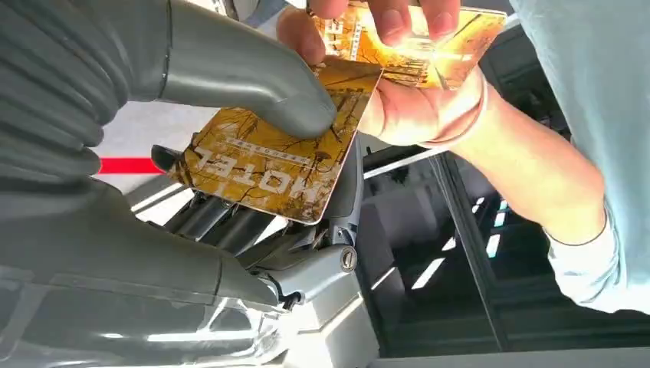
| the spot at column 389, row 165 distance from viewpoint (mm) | 976 |
